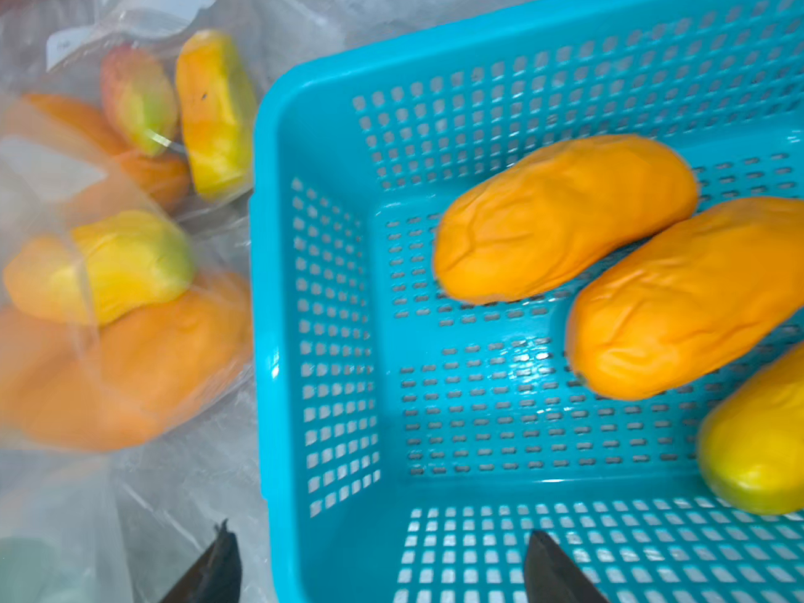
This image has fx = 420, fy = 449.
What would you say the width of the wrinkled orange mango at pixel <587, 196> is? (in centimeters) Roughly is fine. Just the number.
7

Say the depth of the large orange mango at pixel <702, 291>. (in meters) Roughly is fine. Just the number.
0.20

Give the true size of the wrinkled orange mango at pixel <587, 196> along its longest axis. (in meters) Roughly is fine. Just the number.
0.15

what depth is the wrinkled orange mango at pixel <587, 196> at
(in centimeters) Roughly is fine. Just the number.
22

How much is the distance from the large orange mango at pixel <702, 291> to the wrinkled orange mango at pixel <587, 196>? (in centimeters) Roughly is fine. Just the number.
7

